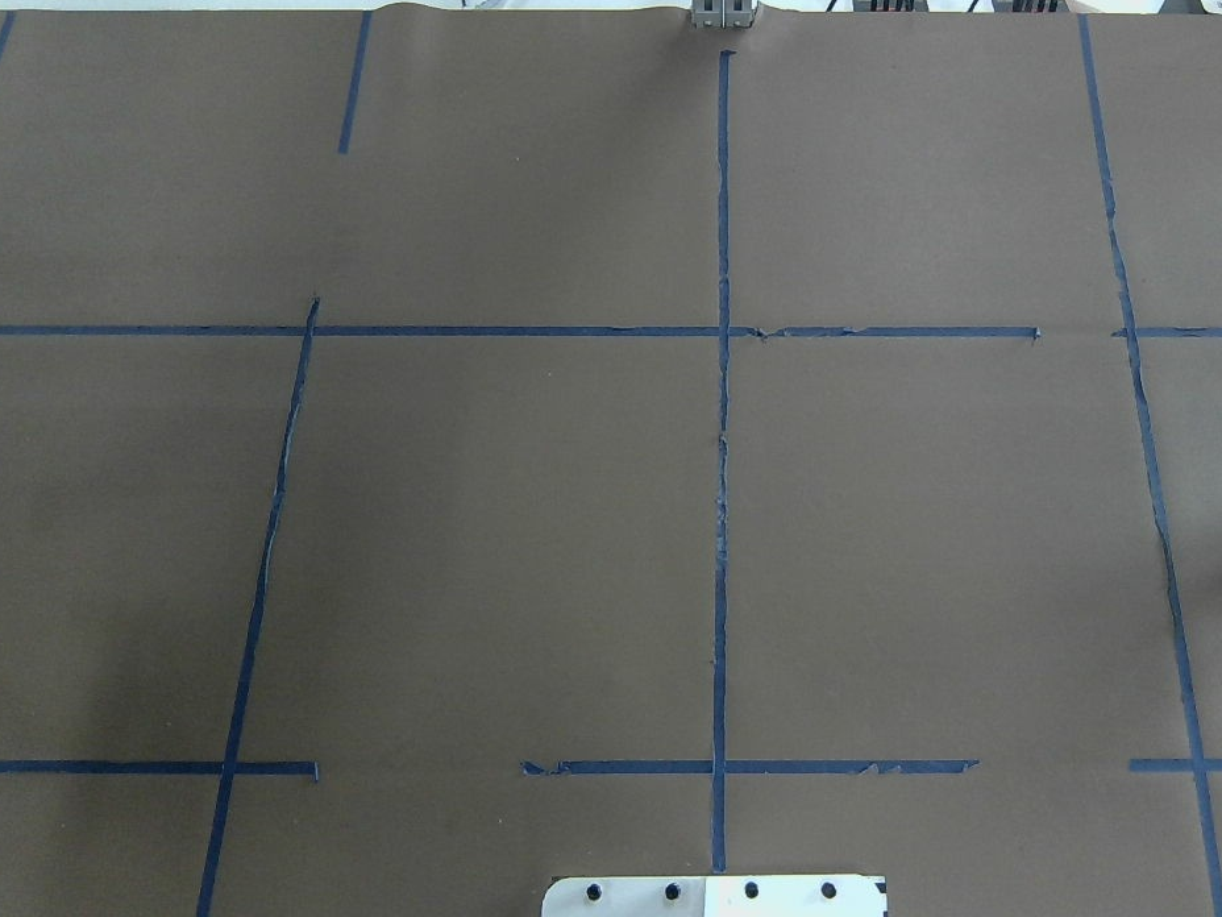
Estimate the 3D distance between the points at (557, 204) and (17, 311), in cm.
53.1
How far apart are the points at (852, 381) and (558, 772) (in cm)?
43.6
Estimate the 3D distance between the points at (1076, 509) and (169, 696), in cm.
79.9
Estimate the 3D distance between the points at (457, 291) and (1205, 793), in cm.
80.8
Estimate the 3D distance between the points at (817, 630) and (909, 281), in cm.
36.2
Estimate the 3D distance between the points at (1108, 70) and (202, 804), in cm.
112.6
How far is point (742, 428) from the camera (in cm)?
86.3
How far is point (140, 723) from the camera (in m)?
0.762
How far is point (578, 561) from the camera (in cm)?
81.8
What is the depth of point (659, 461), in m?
0.851
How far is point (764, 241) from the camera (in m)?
0.935
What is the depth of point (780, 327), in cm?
89.6
